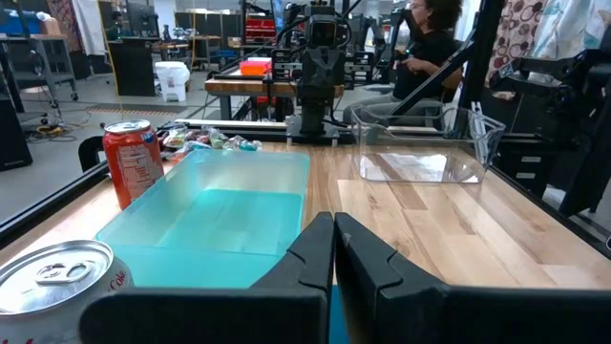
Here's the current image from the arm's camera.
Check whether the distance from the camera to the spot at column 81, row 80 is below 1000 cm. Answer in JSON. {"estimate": true}
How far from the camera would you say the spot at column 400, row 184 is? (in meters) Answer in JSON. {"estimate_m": 0.553}
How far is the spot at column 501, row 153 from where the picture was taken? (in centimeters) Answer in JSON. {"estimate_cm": 73.4}
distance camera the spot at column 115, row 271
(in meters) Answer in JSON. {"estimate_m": 0.187}
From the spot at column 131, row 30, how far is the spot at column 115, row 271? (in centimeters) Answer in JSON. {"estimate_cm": 622.6}
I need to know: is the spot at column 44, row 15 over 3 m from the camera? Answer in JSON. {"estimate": true}
